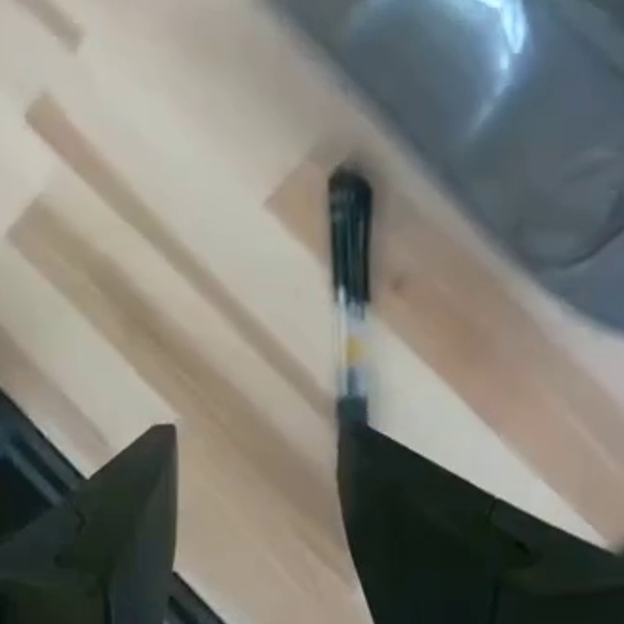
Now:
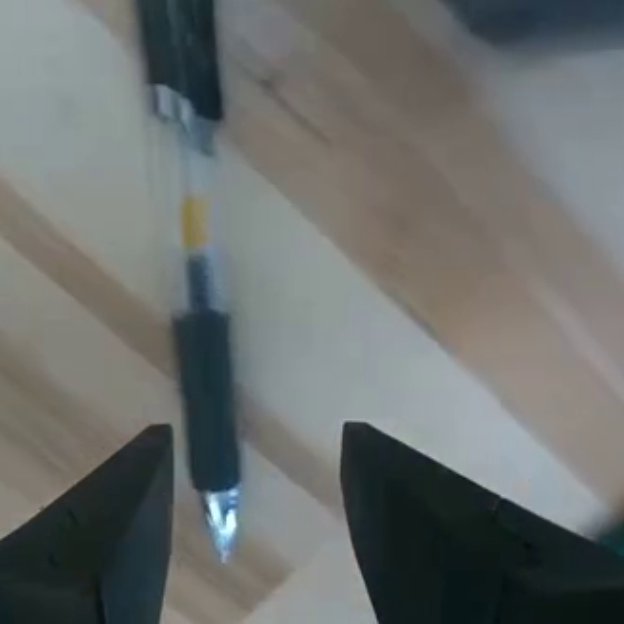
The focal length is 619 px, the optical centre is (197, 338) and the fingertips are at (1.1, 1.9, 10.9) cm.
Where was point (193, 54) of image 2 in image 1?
[357, 271]
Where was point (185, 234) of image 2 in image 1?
[347, 357]
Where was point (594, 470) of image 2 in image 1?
[596, 516]
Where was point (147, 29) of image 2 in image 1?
[336, 260]
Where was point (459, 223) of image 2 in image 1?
[502, 362]
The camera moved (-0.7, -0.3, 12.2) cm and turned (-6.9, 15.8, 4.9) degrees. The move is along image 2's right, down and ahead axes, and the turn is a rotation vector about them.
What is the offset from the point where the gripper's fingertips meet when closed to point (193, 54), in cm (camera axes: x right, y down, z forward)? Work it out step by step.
Match in image 1: (357, 271)
Lens distortion: small
Corrected for the turn = (357, 271) rotated by (6.9, -15.8, -4.9) degrees = (175, 191)
Shift in y = 191 - 54 = 137 px
Pixels from centre = 191 - 338 = -147 px
Depth = (focal length * move down - pixels from centre * move ahead) / shift = (619 * (-0.3) - (-147) * 12.2) / 137 = (-185.7 - (-1793.4)) / 137 = 1607.7 / 137 = 11.7 cm
Right of the camera = (x - centre x) * depth / focal length = (193 - 197) * 11.7 / 619 = -0.1 cm
Down from the camera = (y - centre y) * depth / focal length = (54 - 338) * 11.7 / 619 = -5.4 cm
Offset = (right, down, depth) - fingertips = (-0.1, -5.4, 11.7) - (1.1, 1.9, 10.9) = (-1.2, -7.3, 0.8) cm
Between the fingers? no
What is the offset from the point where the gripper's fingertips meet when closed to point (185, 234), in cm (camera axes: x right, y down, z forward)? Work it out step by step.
Match in image 1: (347, 357)
Lens distortion: small
Corrected for the turn = (347, 357) rotated by (6.9, -15.8, -4.9) degrees = (172, 277)
Shift in y = 277 - 234 = 43 px
Pixels from centre = 277 - 338 = -61 px
Depth = (focal length * move down - pixels from centre * move ahead) / shift = (619 * (-0.3) - (-61) * 12.2) / 43 = (-185.7 - (-744.2)) / 43 = 558.5 / 43 = 13.0 cm
Right of the camera = (x - centre x) * depth / focal length = (185 - 197) * 13.0 / 619 = -0.3 cm
Down from the camera = (y - centre y) * depth / focal length = (234 - 338) * 13.0 / 619 = -2.2 cm
Offset = (right, down, depth) - fingertips = (-0.3, -2.2, 13.0) - (1.1, 1.9, 10.9) = (-1.4, -4.1, 2.1) cm
Between the fingers? no
